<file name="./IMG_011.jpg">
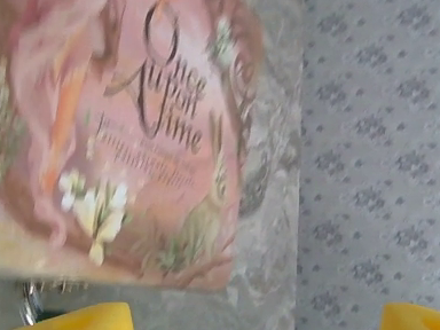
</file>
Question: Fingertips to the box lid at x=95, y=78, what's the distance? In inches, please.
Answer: 4.4

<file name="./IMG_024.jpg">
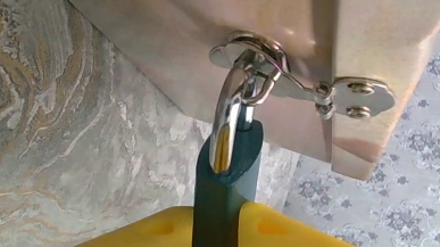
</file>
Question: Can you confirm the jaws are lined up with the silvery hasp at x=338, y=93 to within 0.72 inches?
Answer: Nope

